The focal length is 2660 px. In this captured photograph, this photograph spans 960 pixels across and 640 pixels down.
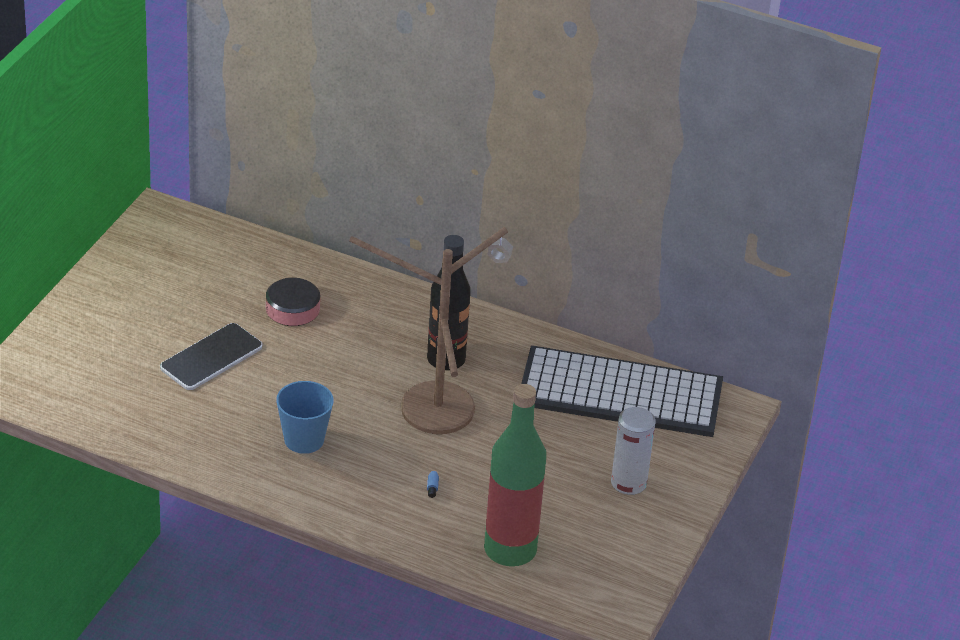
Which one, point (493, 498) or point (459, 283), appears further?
point (459, 283)

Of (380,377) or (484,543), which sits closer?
(484,543)

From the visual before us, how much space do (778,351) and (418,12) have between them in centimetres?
78.8

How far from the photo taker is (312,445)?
3.92m

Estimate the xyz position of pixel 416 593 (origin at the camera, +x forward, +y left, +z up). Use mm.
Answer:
(4851, 116, -498)

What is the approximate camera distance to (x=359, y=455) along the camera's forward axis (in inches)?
154.88

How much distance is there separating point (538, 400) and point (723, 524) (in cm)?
64.7

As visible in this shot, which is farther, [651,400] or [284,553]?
[284,553]

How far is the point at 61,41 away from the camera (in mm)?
3946

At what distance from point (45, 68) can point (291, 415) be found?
24.81 inches

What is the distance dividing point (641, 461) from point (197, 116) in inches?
43.42

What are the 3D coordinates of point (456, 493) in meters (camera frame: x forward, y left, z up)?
(3.885, 0.034, -0.253)

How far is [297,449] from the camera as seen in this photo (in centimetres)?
392.5

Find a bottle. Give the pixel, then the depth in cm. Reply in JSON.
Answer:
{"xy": [516, 486], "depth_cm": 367.6}

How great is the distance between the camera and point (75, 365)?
4048 mm

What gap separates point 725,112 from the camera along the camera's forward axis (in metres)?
4.03

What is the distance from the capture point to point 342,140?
4.39 m

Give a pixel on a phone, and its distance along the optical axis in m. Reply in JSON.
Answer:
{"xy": [211, 356], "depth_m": 4.070}

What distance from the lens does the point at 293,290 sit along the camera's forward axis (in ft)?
13.64
